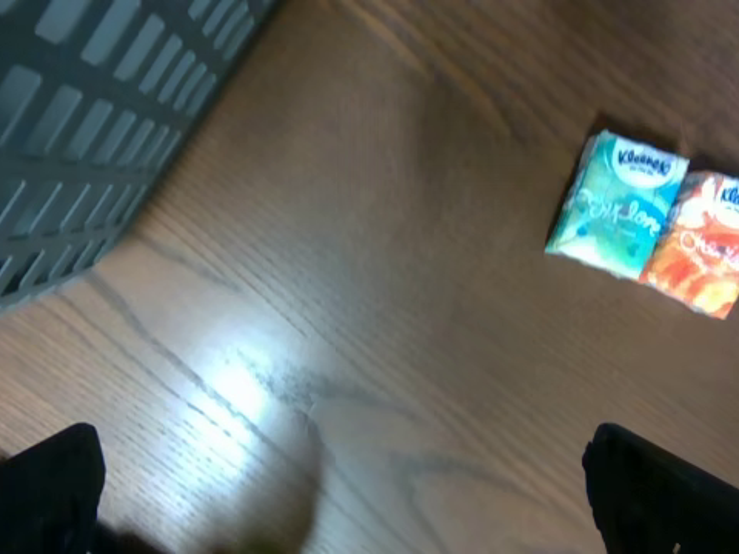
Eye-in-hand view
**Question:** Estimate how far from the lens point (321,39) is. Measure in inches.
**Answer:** roughly 12 in

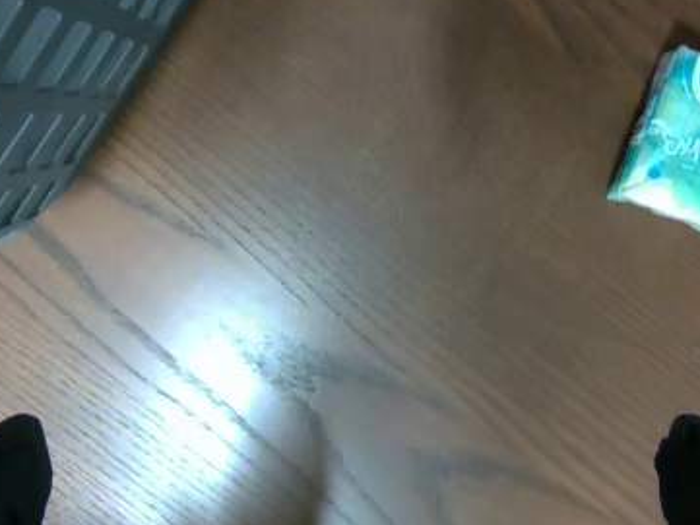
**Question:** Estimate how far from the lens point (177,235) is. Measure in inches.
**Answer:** roughly 13 in

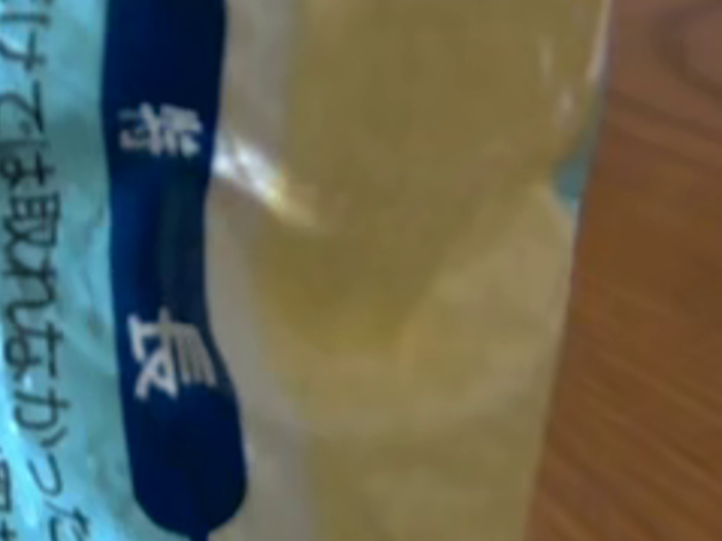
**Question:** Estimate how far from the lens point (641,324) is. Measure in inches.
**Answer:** roughly 15 in

